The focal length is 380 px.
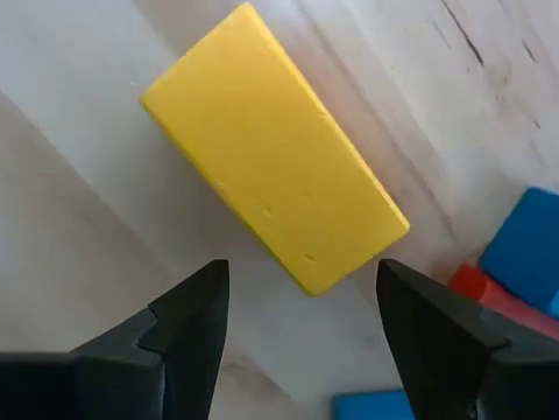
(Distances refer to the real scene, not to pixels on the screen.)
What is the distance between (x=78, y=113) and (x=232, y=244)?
5.8 centimetres

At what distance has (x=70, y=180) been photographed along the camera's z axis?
0.109 m

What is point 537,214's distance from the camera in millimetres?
110

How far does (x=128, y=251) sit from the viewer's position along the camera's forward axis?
4.59 inches

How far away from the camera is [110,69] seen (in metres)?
0.101

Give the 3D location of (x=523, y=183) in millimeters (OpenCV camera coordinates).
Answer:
(73, -8, 115)

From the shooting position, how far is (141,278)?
12.0 cm

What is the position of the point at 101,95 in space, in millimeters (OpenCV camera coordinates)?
(-49, -32, 102)

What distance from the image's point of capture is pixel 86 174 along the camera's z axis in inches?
4.28

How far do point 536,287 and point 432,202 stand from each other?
34 mm

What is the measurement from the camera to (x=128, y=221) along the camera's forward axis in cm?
11.4

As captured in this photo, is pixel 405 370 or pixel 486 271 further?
pixel 486 271

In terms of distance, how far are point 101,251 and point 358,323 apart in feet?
0.283

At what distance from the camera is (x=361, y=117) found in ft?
0.353

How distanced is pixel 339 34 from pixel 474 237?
2.88 inches

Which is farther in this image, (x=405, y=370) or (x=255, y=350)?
(x=255, y=350)

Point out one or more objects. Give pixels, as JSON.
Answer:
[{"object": "yellow block", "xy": [273, 210]}]
